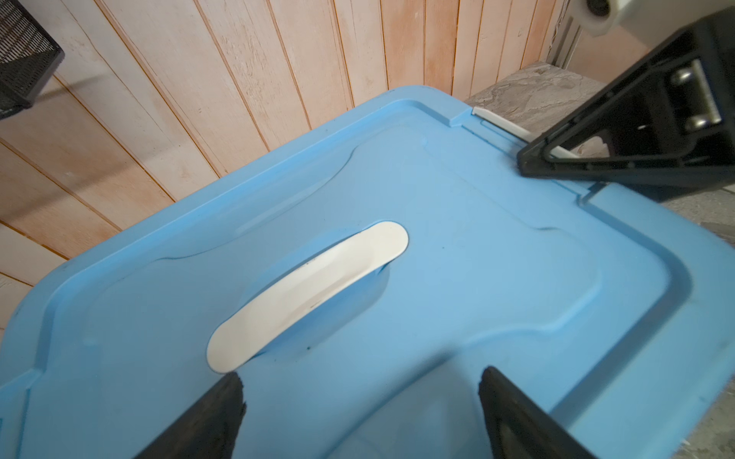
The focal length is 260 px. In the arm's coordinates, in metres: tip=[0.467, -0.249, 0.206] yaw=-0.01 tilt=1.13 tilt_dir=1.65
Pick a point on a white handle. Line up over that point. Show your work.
White handle: at (366, 251)
Spot straight below the gripper: (363, 391)
Error right in the picture ≈ 0.003 m
Error up in the picture ≈ 0.062 m
Picture right, in the arm's axes = (cos(yaw), sin(yaw)) = (cos(-0.01), sin(-0.01)) = (1.000, -0.010)
Picture up, in the arm's axes = (-sin(yaw), cos(yaw)) = (0.010, 1.000)
Move = error right × picture right + error up × picture up = 0.003 × (1.000, -0.010) + 0.062 × (0.010, 1.000) = (0.004, 0.062) m
Goal = tip + move = (0.467, -0.249) + (0.004, 0.062) = (0.471, -0.187) m
Distance to move = √(0.004² + 0.062²) = 0.062 m
Lined up to begin with (within 0.02 m)? 0.062 ≥ 0.02, so no
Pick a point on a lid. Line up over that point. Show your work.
Lid: at (560, 282)
Spot straight below the gripper: (363, 391)
Error right in the picture ≈ 0.091 m
Error up in the picture ≈ 0.037 m
Picture right, in the arm's axes = (cos(yaw), sin(yaw)) = (cos(-0.01), sin(-0.01)) = (1.000, -0.010)
Picture up, in the arm's axes = (-sin(yaw), cos(yaw)) = (0.010, 1.000)
Move = error right × picture right + error up × picture up = 0.091 × (1.000, -0.010) + 0.037 × (0.010, 1.000) = (0.091, 0.036) m
Goal = tip + move = (0.467, -0.249) + (0.091, 0.036) = (0.558, -0.213) m
Distance to move = √(0.091² + 0.036²) = 0.098 m
Lined up to begin with (within 0.02 m)? 0.098 ≥ 0.02, so no
